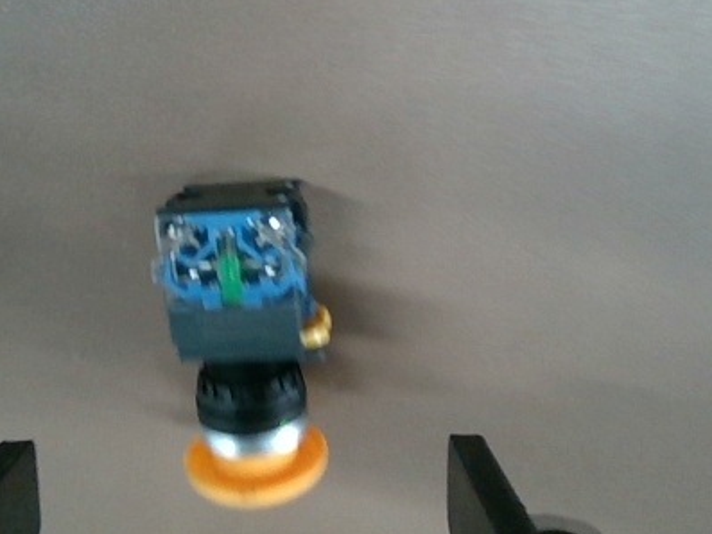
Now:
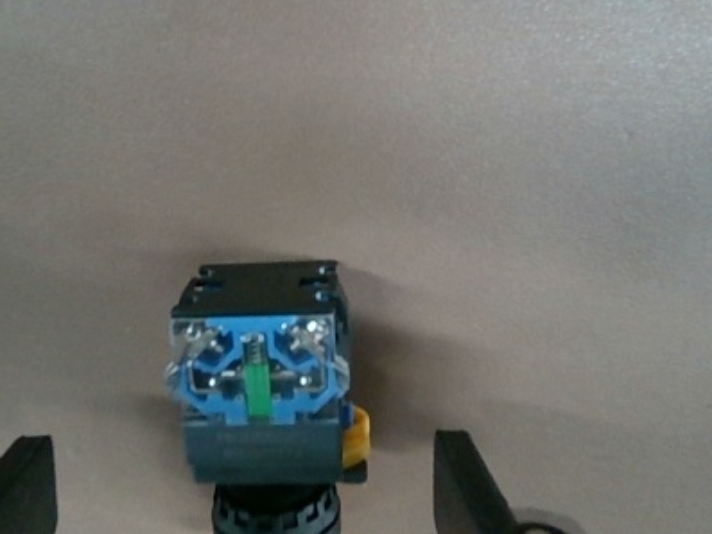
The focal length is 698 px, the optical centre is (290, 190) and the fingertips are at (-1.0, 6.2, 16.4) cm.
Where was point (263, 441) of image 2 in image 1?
[235, 324]
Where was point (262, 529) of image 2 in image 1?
[236, 401]
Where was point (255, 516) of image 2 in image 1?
[230, 391]
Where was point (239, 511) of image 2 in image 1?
[217, 386]
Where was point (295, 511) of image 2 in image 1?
[263, 385]
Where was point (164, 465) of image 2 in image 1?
[157, 365]
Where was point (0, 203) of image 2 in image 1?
[16, 135]
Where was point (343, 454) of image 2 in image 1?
[304, 336]
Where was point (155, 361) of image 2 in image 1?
[148, 271]
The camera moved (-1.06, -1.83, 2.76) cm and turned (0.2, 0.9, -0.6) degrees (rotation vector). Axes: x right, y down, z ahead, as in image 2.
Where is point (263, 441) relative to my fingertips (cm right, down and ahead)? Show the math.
Match in image 1: (235, 324)
Lens distortion: small
Corrected for the turn = (235, 324) rotated by (-0.2, -0.9, 0.6) degrees = (222, 326)
Shift in y = 326 - 441 = -115 px
Pixels from centre = 326 - 190 = 136 px
Depth = (focal length × move down - pixels from centre × move ahead) / shift = (698 × (-1.83) - 136 × 2.76) / (-115) = (-1277.34 - 375.36) / (-115) = -1652.7 / (-115) = 14.4 cm
Right of the camera = (x - centre x) × depth / focal length = (263 - 290) × 14.4 / 698 = -0.6 cm
Down from the camera = (y - centre y) × depth / focal length = (441 - 190) × 14.4 / 698 = 5.2 cm
Offset = (right, down, depth) - fingertips = (-0.6, 5.2, 14.4) - (-1.0, 6.2, 16.4) = (0.4, -1.0, -2.0) cm
Would the fingertips close on that exact spot? maybe
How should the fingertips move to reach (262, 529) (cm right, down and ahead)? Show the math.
Match in image 1: (236, 401)
Lens distortion: small
Corrected for the turn = (236, 401) rotated by (-0.2, -0.9, 0.6) degrees = (223, 403)
Shift in y = 403 - 529 = -126 px
Pixels from centre = 403 - 190 = 213 px
Depth = (focal length × move down - pixels from centre × move ahead) / shift = (698 × (-1.83) - 213 × 2.76) / (-126) = (-1277.34 - 587.88) / (-126) = -1865.22 / (-126) = 14.8 cm
Right of the camera = (x - centre x) × depth / focal length = (262 - 290) × 14.8 / 698 = -0.6 cm
Down from the camera = (y - centre y) × depth / focal length = (529 - 190) × 14.8 / 698 = 7.2 cm
Offset = (right, down, depth) - fingertips = (-0.6, 7.2, 14.8) - (-1.0, 6.2, 16.4) = (0.4, 1.0, -1.6) cm
Would the fingertips close on that exact spot? yes
